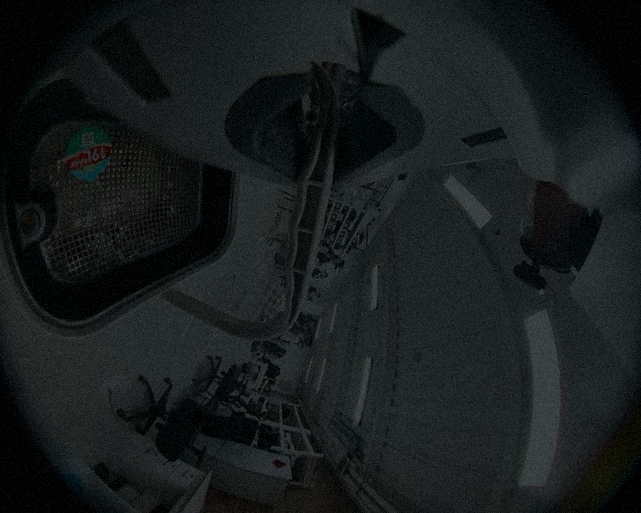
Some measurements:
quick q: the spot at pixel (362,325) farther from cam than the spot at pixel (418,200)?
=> Yes
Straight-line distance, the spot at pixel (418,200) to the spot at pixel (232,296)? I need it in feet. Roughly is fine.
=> Somewhere around 15 ft.
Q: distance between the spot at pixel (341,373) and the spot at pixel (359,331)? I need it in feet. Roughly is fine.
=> Close to 4 ft.
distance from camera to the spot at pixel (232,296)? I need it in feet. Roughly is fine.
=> Roughly 7 ft.
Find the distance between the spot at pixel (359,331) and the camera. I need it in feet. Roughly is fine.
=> The spot at pixel (359,331) sits about 14 ft away.
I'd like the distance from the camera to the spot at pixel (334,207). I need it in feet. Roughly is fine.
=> 13 ft.
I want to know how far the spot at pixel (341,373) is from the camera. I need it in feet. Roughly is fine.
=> I'd estimate 12 ft.
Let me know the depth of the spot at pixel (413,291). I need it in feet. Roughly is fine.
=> I'd estimate 9 ft.
